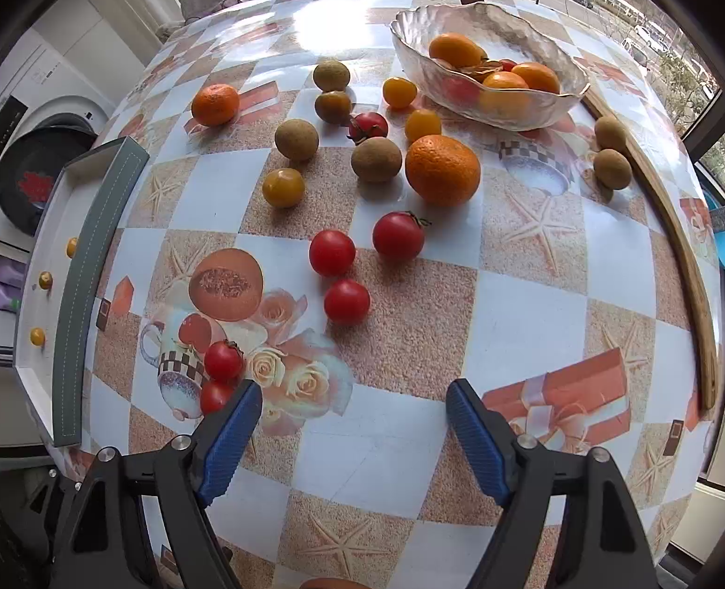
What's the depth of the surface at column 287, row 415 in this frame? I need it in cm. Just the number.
12.9
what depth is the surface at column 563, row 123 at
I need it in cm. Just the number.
14.3
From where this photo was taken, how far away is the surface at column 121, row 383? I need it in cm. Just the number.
14.8
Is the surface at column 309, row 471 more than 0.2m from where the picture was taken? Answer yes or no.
No.
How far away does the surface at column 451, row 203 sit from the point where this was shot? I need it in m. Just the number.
0.124
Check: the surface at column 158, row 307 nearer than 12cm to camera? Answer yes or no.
No.
